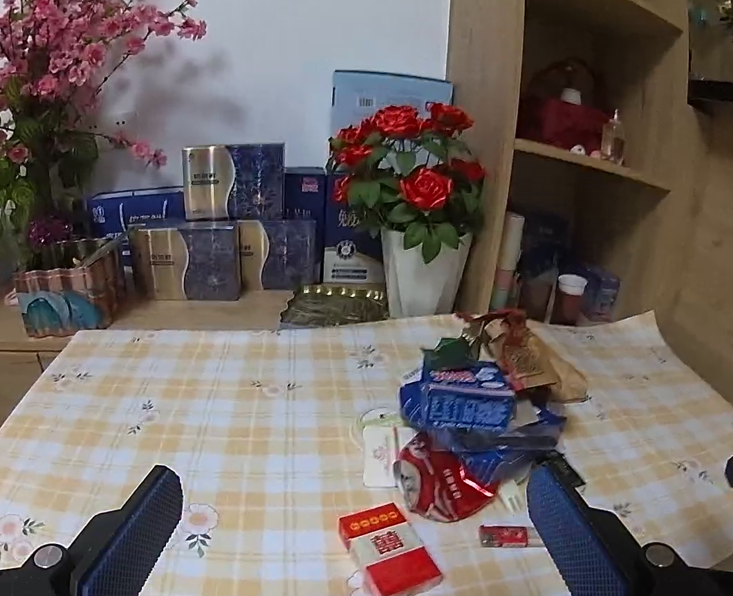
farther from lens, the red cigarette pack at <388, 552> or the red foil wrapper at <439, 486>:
The red foil wrapper
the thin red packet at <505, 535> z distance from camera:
338 mm
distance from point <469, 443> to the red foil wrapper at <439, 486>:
53 mm
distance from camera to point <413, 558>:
301 mm
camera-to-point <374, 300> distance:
937 mm
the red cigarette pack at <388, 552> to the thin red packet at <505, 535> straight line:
118 mm
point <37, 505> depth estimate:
301 mm
